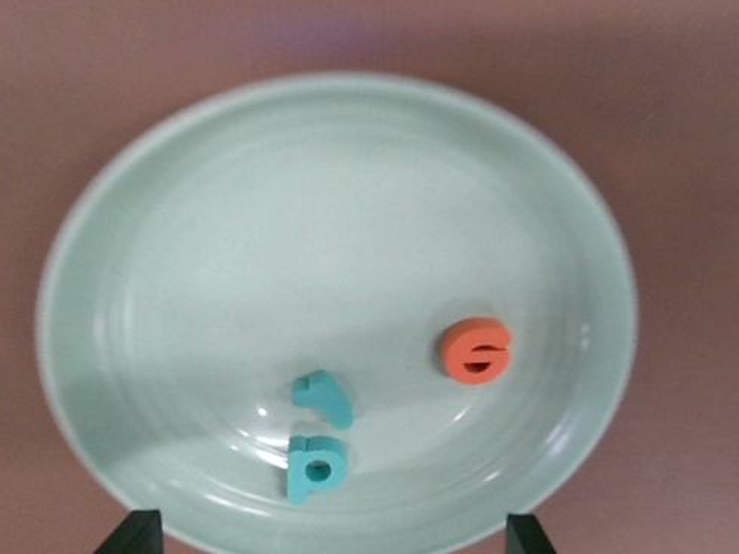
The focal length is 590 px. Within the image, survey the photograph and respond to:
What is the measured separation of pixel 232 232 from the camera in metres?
0.20

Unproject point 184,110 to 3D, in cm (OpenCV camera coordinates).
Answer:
(-5.6, -5.1, 18.3)

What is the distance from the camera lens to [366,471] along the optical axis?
24.7 centimetres

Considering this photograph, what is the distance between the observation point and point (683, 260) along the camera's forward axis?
0.708ft

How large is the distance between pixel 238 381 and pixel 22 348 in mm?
80

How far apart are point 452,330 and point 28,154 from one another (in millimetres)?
152

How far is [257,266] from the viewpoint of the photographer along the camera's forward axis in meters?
0.20

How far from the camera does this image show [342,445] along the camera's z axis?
0.785 ft

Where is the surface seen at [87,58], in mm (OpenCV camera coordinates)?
(-82, -63, 175)

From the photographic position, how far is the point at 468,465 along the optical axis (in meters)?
0.24

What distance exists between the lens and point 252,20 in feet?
0.57

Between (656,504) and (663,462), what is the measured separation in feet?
0.09

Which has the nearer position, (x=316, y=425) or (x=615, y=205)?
(x=615, y=205)

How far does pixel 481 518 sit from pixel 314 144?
16.5 cm

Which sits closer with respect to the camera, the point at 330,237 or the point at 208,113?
the point at 208,113

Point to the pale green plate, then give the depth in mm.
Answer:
(345, 175), 190 mm

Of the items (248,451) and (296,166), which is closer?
(296,166)

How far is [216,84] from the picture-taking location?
18.0cm
